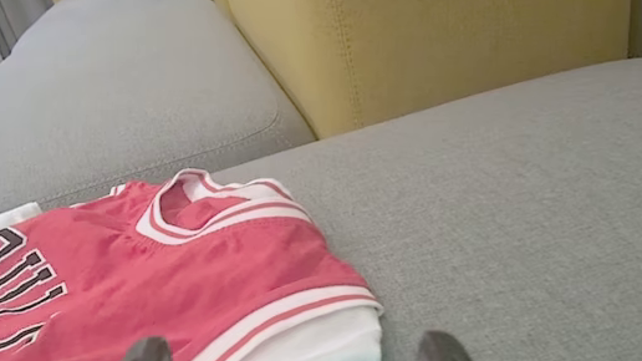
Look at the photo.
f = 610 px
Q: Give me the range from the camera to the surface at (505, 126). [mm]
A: about 420 millimetres
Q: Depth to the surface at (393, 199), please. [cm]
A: about 35.1 centimetres
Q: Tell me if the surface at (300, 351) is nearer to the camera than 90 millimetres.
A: nope
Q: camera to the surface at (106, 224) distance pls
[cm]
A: about 36.6 centimetres
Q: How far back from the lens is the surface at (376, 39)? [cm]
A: about 59.5 centimetres
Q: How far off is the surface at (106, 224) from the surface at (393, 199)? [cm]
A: about 17.2 centimetres
